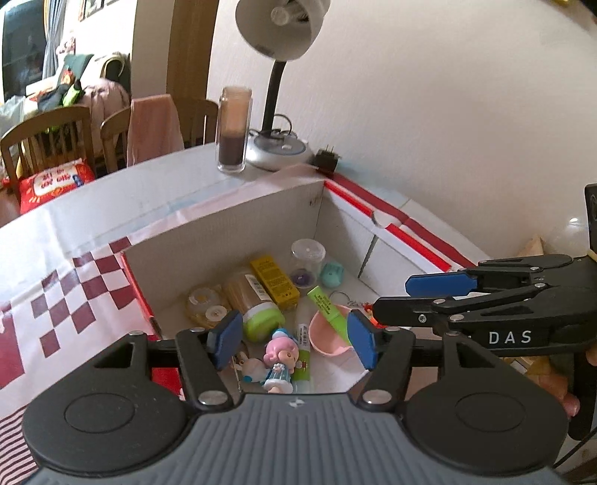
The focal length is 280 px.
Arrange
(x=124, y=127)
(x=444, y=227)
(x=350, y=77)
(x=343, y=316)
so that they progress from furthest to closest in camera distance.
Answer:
(x=124, y=127), (x=350, y=77), (x=444, y=227), (x=343, y=316)

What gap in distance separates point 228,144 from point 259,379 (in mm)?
442

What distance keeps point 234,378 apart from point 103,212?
0.368 m

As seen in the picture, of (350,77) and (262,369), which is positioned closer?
(262,369)

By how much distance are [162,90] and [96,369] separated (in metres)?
2.229

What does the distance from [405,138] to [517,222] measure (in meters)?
0.355

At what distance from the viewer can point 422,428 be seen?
4.7 centimetres

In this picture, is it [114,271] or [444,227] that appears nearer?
[114,271]

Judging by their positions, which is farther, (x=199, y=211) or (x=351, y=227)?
(x=199, y=211)

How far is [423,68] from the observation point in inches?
20.00

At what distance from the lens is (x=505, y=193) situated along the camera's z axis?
0.513 meters

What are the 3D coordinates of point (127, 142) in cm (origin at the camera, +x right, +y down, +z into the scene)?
(-57.7, -36.4, 78.6)

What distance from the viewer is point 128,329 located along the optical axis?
273 mm

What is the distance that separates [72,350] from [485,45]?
2.943 feet

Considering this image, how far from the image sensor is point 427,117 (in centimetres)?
56.5

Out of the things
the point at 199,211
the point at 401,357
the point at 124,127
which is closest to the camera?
the point at 401,357

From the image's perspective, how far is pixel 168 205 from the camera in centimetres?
45.0

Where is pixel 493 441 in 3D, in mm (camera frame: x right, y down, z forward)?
(41, 40, 36)

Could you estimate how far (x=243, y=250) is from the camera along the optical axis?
1.134 ft

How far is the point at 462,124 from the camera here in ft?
1.693

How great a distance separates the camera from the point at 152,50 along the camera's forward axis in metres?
1.387

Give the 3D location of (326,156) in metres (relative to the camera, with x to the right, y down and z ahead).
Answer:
(0.070, -0.207, 0.607)

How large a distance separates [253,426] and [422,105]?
27.88 inches
